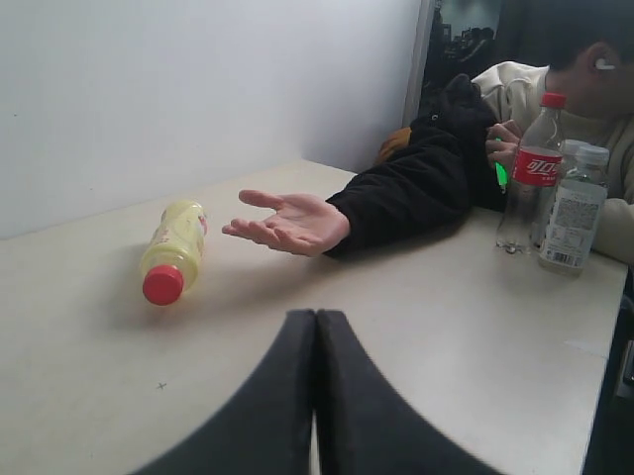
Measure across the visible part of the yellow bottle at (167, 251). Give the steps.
Actual size: about 6.2 cm
Edge pixels: (147, 246), (201, 260)
Apparent size = sqrt((201 - 147)^2 + (260 - 246)^2) = 56 px
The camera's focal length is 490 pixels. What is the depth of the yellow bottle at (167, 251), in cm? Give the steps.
Distance = focal length * actual size / apparent size = 490 * 6.2 / 56 = 54.2 cm
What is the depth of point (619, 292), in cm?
64.7
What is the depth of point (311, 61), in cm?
108.4
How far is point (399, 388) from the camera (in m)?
0.44
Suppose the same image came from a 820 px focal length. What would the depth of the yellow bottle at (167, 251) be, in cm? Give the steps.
Distance = focal length * actual size / apparent size = 820 * 6.2 / 56 = 90.8 cm
